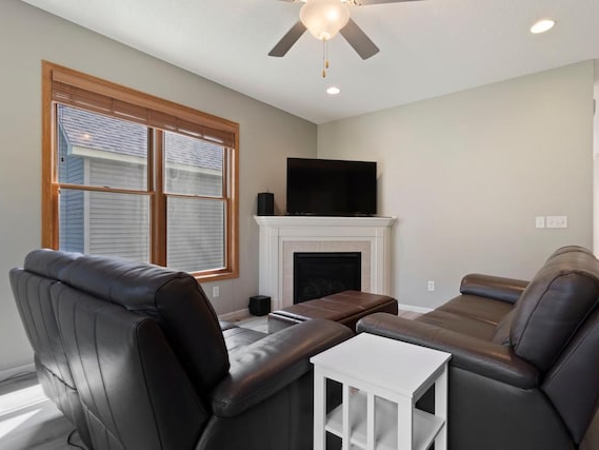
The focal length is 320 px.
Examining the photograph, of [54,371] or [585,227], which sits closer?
[54,371]

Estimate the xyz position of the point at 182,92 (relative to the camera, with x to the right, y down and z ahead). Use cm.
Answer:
(-120, -136, 329)

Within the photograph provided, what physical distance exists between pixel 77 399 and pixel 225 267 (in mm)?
2423

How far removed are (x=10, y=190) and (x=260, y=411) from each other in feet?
7.89

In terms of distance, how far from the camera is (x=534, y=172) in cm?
325

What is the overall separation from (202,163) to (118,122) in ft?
3.01

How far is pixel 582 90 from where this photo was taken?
2975mm

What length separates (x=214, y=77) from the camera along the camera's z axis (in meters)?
3.44

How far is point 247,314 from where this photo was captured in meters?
3.85

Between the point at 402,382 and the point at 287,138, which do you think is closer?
the point at 402,382

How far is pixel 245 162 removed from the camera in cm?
394

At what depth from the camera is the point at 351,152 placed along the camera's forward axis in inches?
182

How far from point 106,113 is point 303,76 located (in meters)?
1.90

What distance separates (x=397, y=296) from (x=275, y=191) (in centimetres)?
215

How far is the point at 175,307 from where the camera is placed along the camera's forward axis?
0.96 meters

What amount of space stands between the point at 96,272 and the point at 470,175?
3.75 meters

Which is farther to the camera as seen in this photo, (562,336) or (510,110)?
(510,110)

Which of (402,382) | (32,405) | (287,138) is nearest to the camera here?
(402,382)

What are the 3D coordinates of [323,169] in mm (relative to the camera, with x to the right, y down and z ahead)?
(323, -737, 4192)

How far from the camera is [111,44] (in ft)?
9.09

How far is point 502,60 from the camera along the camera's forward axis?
9.70 ft

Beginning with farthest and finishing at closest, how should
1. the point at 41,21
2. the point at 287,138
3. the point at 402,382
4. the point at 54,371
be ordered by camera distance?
the point at 287,138
the point at 41,21
the point at 54,371
the point at 402,382

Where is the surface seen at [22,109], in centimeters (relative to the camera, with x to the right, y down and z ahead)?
(-200, -84, 235)
